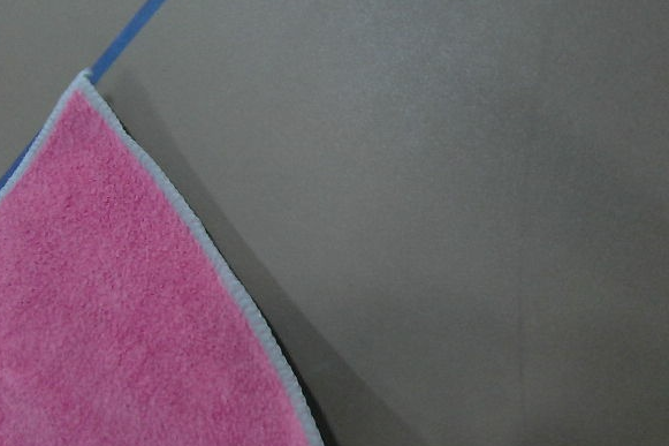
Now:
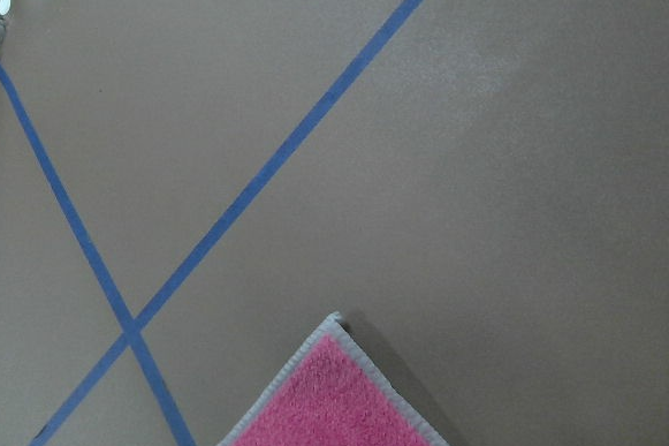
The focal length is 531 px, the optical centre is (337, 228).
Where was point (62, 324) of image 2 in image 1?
out of view
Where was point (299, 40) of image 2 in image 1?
out of view
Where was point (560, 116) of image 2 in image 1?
out of view
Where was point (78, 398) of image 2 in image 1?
out of view
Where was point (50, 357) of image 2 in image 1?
out of view
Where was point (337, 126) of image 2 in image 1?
out of view
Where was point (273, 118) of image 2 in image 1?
out of view
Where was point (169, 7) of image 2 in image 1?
out of view
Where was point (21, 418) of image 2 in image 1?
out of view
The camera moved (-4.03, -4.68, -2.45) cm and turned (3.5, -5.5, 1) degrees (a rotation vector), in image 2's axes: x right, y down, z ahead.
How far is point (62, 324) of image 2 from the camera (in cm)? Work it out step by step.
In image 1: out of view, so can't triangulate
Depth ~ 36.3 cm
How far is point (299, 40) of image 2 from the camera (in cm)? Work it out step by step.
In image 1: out of view, so can't triangulate
Depth ~ 32.2 cm
